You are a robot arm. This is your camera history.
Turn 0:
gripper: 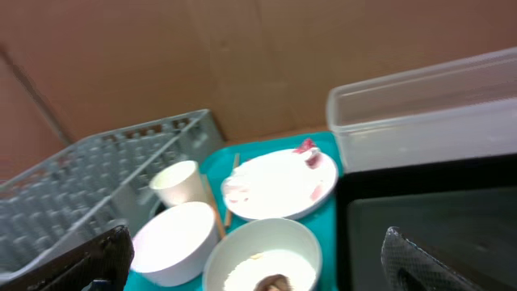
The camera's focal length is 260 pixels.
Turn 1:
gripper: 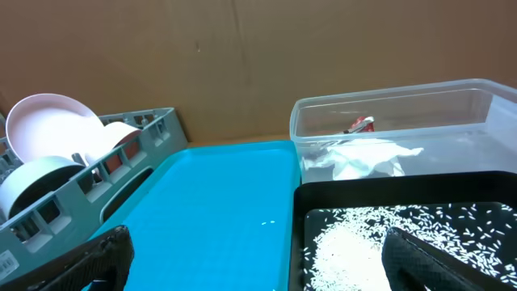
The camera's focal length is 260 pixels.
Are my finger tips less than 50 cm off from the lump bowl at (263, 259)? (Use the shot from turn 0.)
Yes.
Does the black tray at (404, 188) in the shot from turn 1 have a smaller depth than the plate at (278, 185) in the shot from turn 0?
Yes.
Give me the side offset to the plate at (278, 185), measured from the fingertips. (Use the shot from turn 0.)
Right 3.5 cm.
